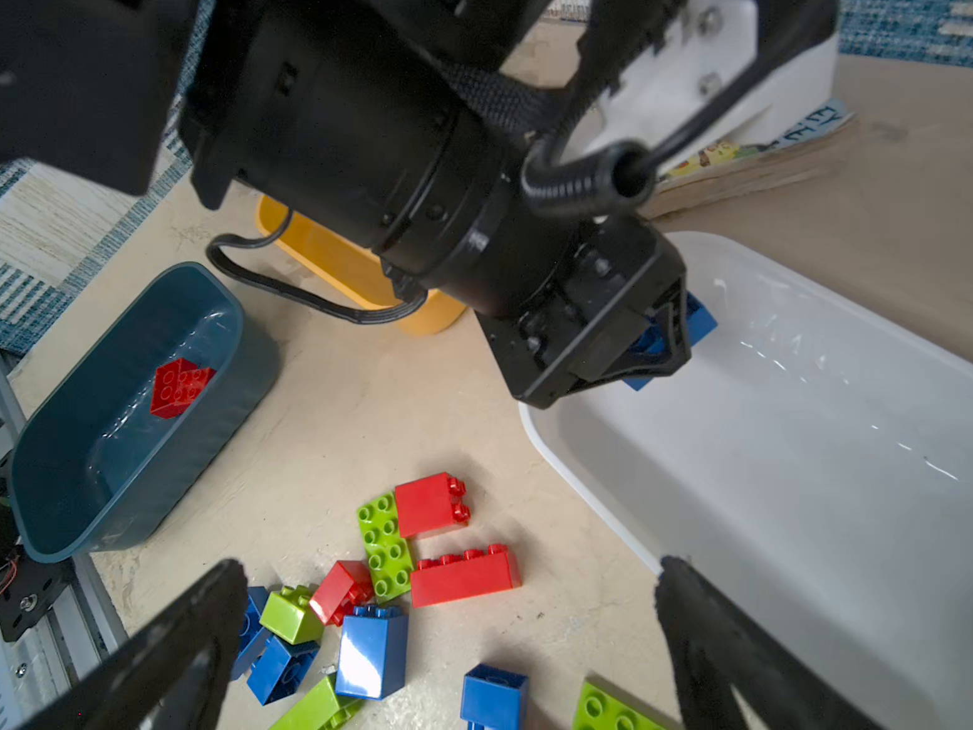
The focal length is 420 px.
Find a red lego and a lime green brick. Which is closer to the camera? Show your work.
Red lego: pixel (456, 577), depth ≈ 26.7 cm
Lime green brick: pixel (390, 559), depth ≈ 30.3 cm
Comparison: 26.7 < 30.3
Answer: red lego
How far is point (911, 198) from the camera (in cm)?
29.2
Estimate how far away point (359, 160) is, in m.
0.11
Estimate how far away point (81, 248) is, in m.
0.63
